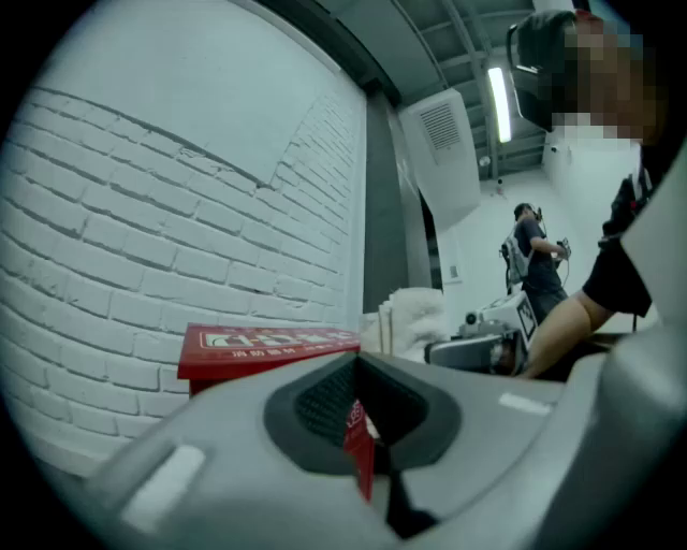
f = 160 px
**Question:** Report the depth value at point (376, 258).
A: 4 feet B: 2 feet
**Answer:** B: 2 feet

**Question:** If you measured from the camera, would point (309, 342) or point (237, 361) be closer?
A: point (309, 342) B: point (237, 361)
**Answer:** B: point (237, 361)

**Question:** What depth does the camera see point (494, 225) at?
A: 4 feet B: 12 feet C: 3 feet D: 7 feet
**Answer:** D: 7 feet

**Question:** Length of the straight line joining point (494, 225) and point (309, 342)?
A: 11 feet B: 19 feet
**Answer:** A: 11 feet

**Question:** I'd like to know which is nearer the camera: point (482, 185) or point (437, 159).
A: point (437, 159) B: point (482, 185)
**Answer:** A: point (437, 159)

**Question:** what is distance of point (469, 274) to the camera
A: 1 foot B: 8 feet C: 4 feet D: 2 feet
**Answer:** B: 8 feet

